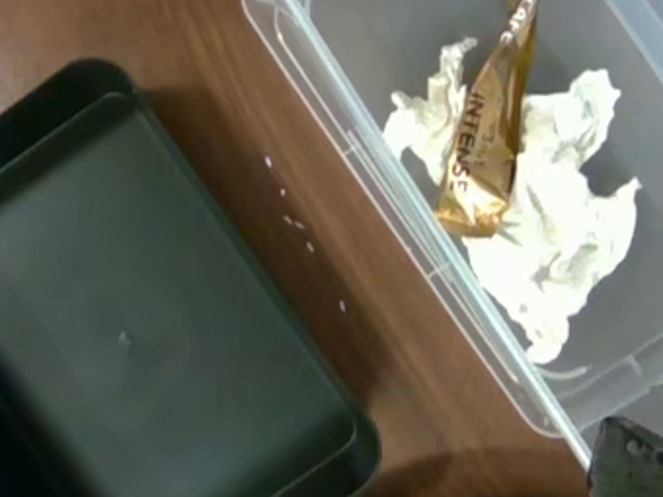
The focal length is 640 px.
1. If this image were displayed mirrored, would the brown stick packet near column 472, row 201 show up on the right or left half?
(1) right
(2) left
(2)
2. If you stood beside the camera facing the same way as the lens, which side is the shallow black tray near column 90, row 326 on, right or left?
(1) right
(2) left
(2)
